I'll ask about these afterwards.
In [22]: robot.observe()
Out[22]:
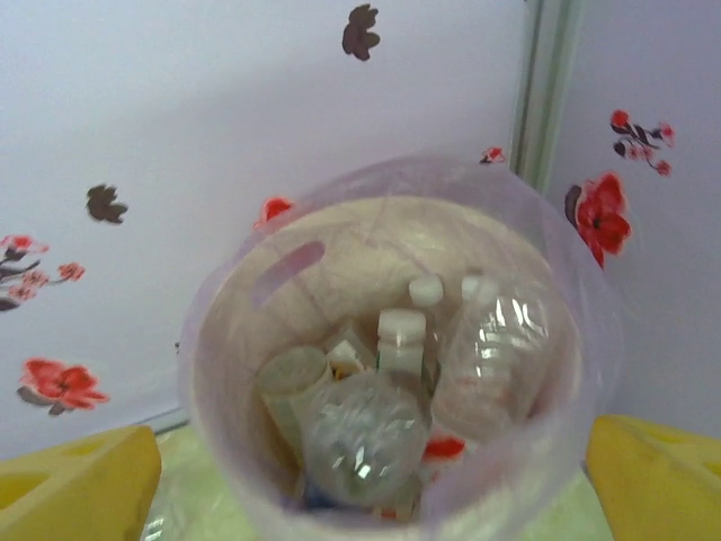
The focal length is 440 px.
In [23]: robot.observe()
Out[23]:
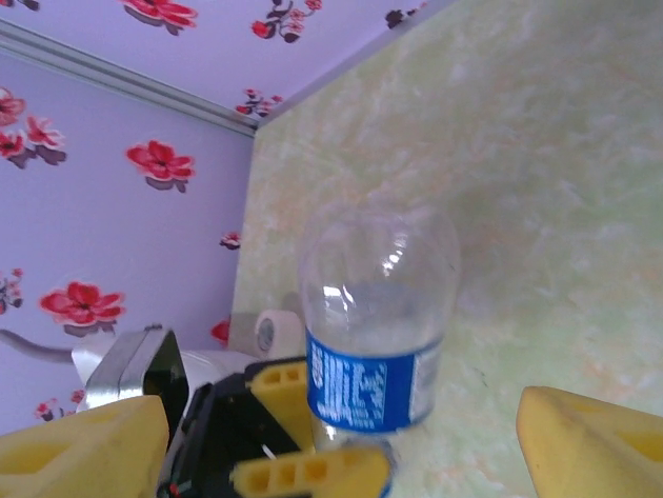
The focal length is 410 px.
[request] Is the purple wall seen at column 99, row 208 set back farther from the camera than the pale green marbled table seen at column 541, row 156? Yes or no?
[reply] yes
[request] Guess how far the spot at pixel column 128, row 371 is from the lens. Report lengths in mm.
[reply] 165 millimetres
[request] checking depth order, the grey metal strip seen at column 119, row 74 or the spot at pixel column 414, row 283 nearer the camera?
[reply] the spot at pixel column 414, row 283
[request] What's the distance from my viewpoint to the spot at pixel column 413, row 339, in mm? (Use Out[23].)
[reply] 152 millimetres
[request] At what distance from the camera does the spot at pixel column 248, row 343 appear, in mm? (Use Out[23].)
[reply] 644 millimetres
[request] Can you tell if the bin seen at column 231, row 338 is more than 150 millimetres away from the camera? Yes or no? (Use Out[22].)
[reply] yes
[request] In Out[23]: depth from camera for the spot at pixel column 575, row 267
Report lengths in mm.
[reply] 279 millimetres
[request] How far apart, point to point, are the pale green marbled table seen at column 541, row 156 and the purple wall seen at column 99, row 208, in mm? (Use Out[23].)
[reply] 651 millimetres
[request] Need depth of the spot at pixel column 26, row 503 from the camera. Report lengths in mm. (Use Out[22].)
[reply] 63 millimetres
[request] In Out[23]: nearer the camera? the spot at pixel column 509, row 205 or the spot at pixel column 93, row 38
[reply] the spot at pixel column 509, row 205
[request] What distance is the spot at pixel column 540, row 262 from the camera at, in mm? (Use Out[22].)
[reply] 304 millimetres
